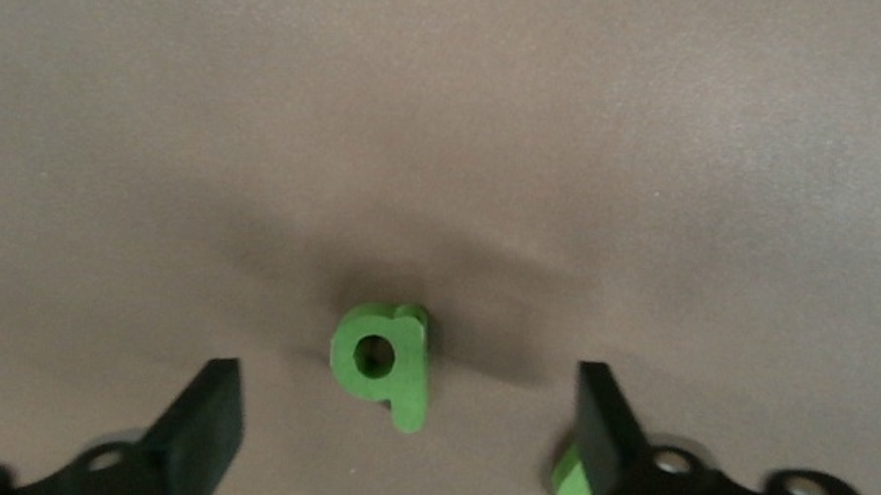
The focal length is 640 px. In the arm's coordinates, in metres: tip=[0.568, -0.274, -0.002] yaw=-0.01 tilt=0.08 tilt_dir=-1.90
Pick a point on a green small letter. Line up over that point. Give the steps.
Green small letter: pixel (380, 358)
Where the gripper would land: (408, 403)
Offset right in the picture ~ -0.008 m
Offset up in the picture ~ 0.011 m
Picture right, in the arm's axes = (cos(yaw), sin(yaw)) = (cos(-0.01), sin(-0.01)) = (1.000, -0.010)
Picture up, in the arm's axes = (-sin(yaw), cos(yaw)) = (0.010, 1.000)
Move = offset right * picture right + offset up * picture up = -0.008 * (1.000, -0.010) + 0.011 * (0.010, 1.000) = (-0.008, 0.011) m
New position = tip + move = (0.568, -0.274) + (-0.008, 0.011) = (0.560, -0.263) m
Length of the move = sqrt((-0.008)**2 + 0.011**2) = 0.014 m
Lined up before moving (within 0.02 m)? 0.014 < 0.02, so yes
